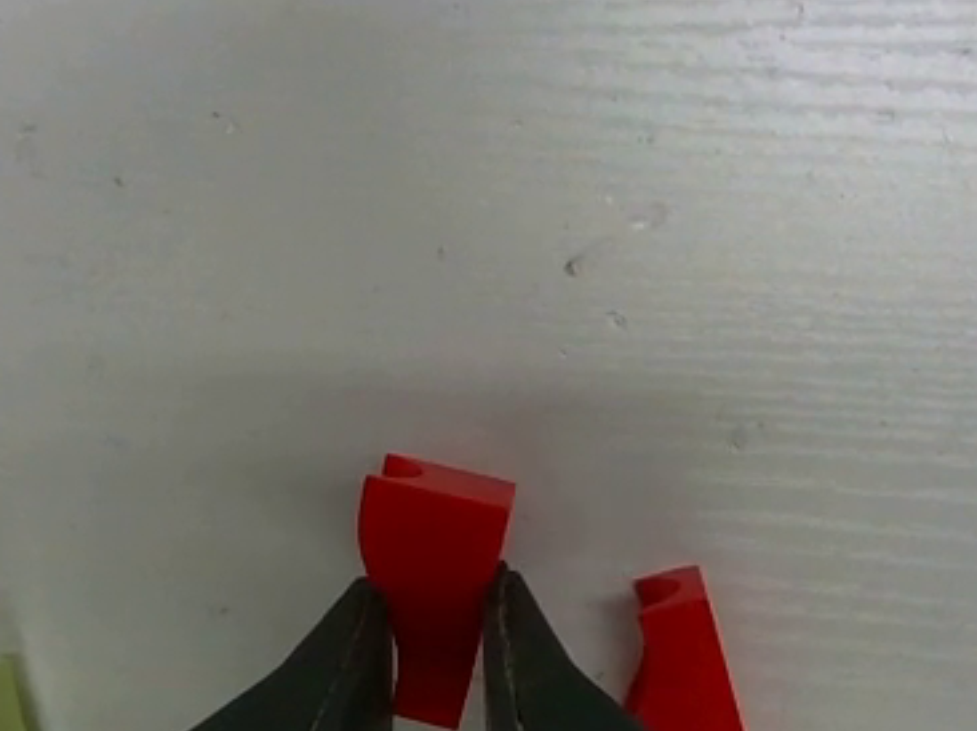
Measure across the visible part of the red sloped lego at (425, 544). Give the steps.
Physical size: about 2.8 cm
Edges: (397, 667), (444, 467)
Size in pixels = sqrt((444 - 397)^2 + (667 - 467)^2) = 205 px
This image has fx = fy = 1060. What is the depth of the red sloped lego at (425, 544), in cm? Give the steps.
Distance = focal length * physical size / size in pixels = 1060 * 2.8 / 205 = 14.5 cm
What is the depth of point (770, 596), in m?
0.152
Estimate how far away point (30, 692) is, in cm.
16.9
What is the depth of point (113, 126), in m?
0.151
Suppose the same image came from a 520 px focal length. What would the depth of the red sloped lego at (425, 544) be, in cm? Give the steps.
Distance = focal length * physical size / size in pixels = 520 * 2.8 / 205 = 7.1 cm
